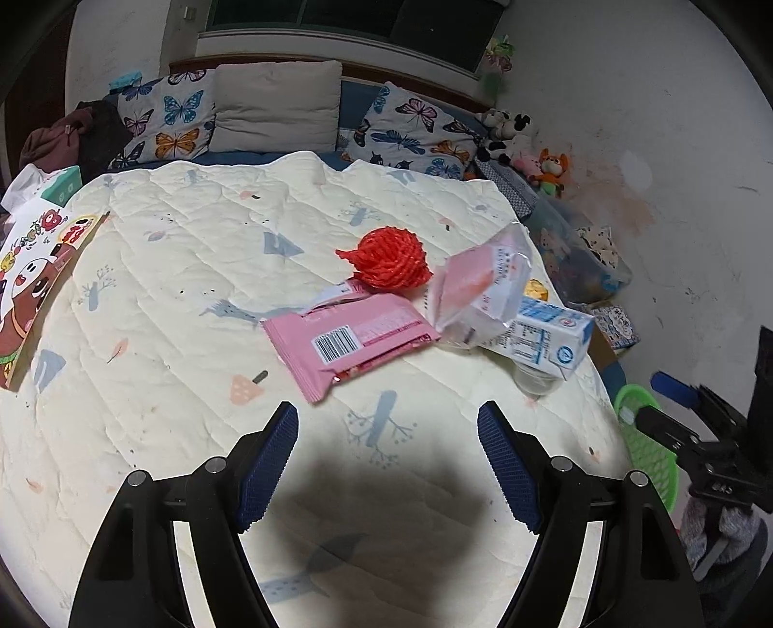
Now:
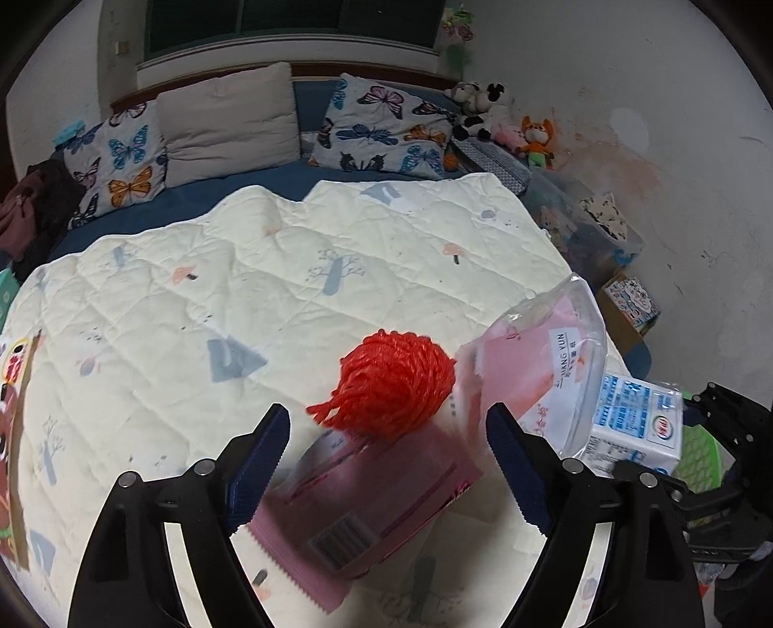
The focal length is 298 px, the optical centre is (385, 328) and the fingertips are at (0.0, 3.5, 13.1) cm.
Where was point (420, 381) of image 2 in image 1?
[405, 247]
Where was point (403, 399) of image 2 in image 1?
[392, 256]
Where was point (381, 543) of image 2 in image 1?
[362, 350]
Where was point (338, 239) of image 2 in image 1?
[364, 198]
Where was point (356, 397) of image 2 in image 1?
[361, 251]
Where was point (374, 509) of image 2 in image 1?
[361, 328]
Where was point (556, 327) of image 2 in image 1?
[498, 246]
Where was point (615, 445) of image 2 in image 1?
[529, 327]
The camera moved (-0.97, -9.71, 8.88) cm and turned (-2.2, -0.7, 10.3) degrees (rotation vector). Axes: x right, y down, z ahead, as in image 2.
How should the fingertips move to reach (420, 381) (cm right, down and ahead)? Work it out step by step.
Same point in image 1: (405, 247)
Lens distortion: small
With the camera's turn undone = (405, 247) rotated by (2.2, 0.7, -10.3) degrees = (393, 232)
Disparity in y = 232 - 381 = -149 px
Pixels from centre = 232 - 328 = -96 px
Depth = (focal length × move down - pixels from centre × move ahead) / disparity = (298 × (-9.71) - (-96) × 8.88) / (-149) = (-2893.58 - (-852.48)) / (-149) = -2041.1 / (-149) = 13.7 cm
Right of the camera = (x - centre x) × depth / focal length = (420 - 385) × 13.7 / 298 = 1.6 cm
Down from the camera = (y - centre y) × depth / focal length = (381 - 328) × 13.7 / 298 = 2.4 cm
From the fingertips = (right, down, depth) - fingertips = (1.6, 2.4, 13.7) - (0.0, 3.5, 13.1) = (1.6, -1.1, 0.6) cm
Between the fingers? maybe
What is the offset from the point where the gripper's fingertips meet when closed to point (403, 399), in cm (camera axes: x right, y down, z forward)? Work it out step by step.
Same point in image 1: (392, 256)
Lens distortion: small
With the camera's turn undone = (392, 256) rotated by (2.2, 0.7, -10.3) degrees = (382, 243)
Disparity in y = 243 - 399 = -156 px
Pixels from centre = 243 - 328 = -85 px
Depth = (focal length × move down - pixels from centre × move ahead) / disparity = (298 × (-9.71) - (-85) × 8.88) / (-156) = (-2893.58 - (-754.8)) / (-156) = -2138.78 / (-156) = 13.7 cm
Right of the camera = (x - centre x) × depth / focal length = (403 - 385) × 13.7 / 298 = 0.8 cm
Down from the camera = (y - centre y) × depth / focal length = (399 - 328) × 13.7 / 298 = 3.3 cm
From the fingertips = (right, down, depth) - fingertips = (0.8, 3.3, 13.7) - (0.0, 3.5, 13.1) = (0.8, -0.2, 0.6) cm
Between the fingers? maybe
